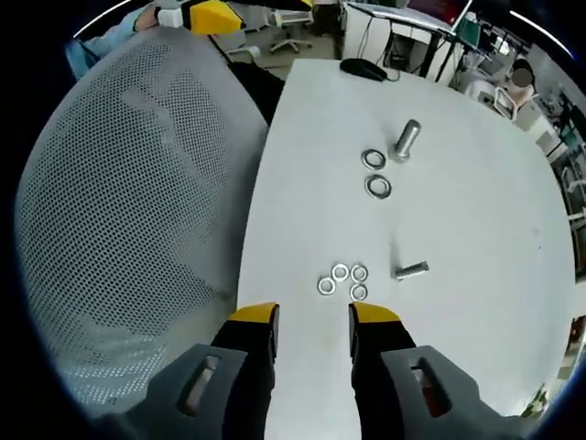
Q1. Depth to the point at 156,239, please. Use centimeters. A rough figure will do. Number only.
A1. 14

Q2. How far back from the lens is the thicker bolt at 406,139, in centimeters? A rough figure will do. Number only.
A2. 21

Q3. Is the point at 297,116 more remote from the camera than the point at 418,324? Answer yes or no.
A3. yes

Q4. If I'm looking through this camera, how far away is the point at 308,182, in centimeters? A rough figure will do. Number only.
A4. 24

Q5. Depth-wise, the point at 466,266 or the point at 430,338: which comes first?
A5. point at 430,338

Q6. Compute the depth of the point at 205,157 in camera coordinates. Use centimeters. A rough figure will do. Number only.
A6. 20

